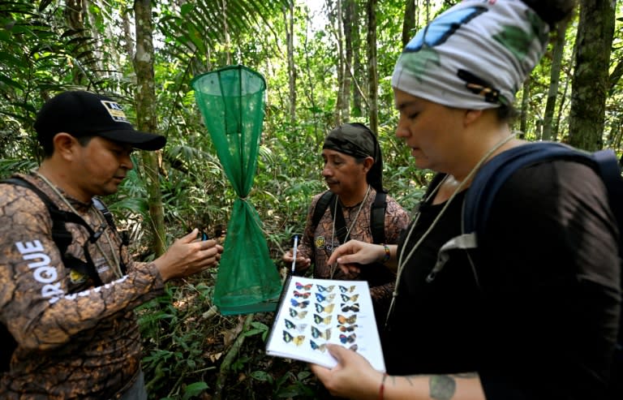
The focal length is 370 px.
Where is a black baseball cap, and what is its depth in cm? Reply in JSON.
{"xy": [90, 121], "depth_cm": 90.8}
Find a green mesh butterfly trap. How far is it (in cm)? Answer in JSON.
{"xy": [239, 165], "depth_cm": 120.2}
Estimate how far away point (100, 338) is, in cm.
90.2
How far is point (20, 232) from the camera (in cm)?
74.9
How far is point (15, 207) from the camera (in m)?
0.767
